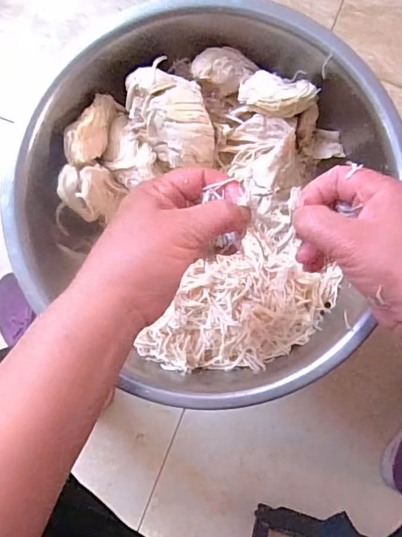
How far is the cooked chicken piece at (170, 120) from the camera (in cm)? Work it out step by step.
Edge pixels: (157, 58), (193, 166)
Physical span ≈ 10.0 cm
Span in the image = √((193 − 157)² + (166 − 58)²) = 114 px
Focal length ≈ 470 px
Distance from the camera = focal length × physical span / span in the image = 470 × 10.0 / 114 = 41.2 cm
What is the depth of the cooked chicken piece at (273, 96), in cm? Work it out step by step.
Edge pixels: (240, 84), (315, 101)
Physical span ≈ 6.7 cm
Span in the image = √((315 − 240)² + (101 − 84)²) = 77 px
Distance from the camera = focal length × physical span / span in the image = 470 × 6.7 / 77 = 40.9 cm
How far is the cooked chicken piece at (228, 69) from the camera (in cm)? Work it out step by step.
Edge pixels: (196, 55), (237, 92)
Physical span ≈ 5.0 cm
Span in the image = √((237 − 196)² + (92 − 55)²) = 55 px
Distance from the camera = focal length × physical span / span in the image = 470 × 5.0 / 55 = 42.7 cm
